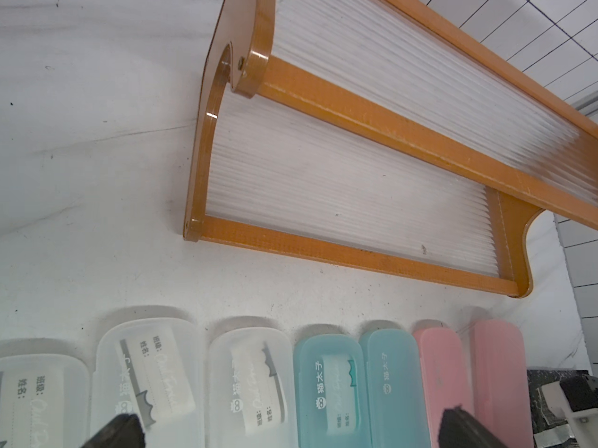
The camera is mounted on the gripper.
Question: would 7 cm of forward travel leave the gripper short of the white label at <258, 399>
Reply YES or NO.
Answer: YES

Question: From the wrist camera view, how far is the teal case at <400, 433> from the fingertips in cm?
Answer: I estimate 29.6 cm.

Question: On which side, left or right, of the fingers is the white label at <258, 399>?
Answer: My answer: left.

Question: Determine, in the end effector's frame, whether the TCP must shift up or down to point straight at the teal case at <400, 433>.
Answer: In the gripper frame, pointing straight at the teal case at <400, 433> requires the gripper to move down.

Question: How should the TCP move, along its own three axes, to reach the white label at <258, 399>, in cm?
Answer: Shift 1.7 cm left, 15.3 cm down and 12.9 cm forward.

